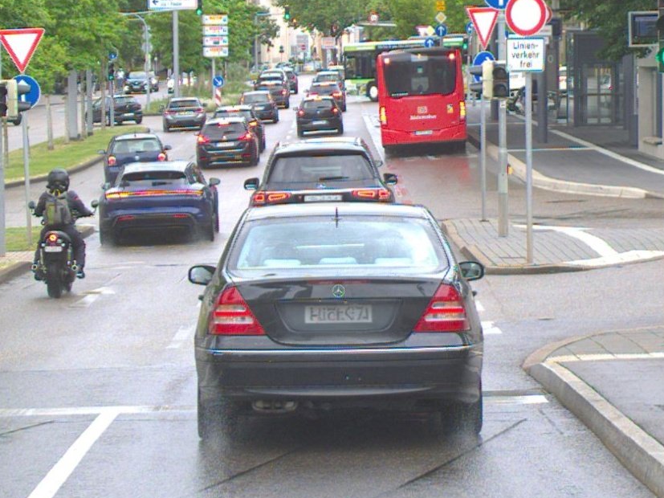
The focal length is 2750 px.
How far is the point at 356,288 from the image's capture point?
15.1m

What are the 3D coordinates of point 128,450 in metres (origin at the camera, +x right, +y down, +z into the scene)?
(-1.17, 1.14, 15.78)

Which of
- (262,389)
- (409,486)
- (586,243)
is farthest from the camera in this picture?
(586,243)

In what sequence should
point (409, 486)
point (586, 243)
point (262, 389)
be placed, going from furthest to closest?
1. point (586, 243)
2. point (262, 389)
3. point (409, 486)

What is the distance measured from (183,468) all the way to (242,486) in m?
0.74

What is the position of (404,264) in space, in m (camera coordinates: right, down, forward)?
(0.41, 0.09, 15.65)

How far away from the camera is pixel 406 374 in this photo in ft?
49.4

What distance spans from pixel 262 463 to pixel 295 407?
1.48 ft

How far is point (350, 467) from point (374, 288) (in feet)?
3.23

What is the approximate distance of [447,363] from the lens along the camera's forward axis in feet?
49.5

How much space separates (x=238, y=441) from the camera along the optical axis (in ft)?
51.3

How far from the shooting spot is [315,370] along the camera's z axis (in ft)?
49.3

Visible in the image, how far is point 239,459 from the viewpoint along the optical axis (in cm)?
1539

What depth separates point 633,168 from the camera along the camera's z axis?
6464 centimetres

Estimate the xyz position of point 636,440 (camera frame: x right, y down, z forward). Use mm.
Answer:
(1704, 1065, 15420)

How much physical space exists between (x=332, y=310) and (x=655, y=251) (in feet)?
79.8

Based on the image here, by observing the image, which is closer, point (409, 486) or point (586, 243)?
point (409, 486)

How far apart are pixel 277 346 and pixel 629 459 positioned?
79.9 inches

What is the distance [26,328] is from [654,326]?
6.62 m

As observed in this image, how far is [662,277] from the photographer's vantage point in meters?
33.0

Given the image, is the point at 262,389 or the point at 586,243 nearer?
the point at 262,389

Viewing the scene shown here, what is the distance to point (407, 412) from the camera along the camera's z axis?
15.3 m
